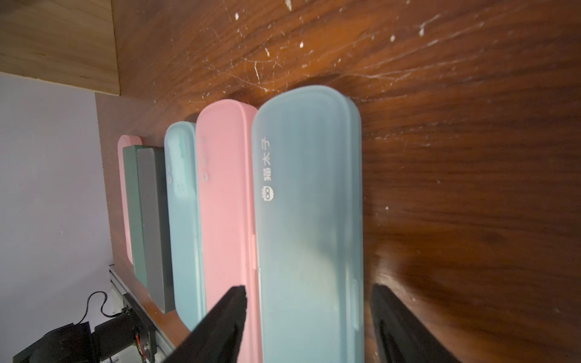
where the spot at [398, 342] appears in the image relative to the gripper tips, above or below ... Below.
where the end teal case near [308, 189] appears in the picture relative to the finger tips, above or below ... Above.
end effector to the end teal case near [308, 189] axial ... 4 cm.
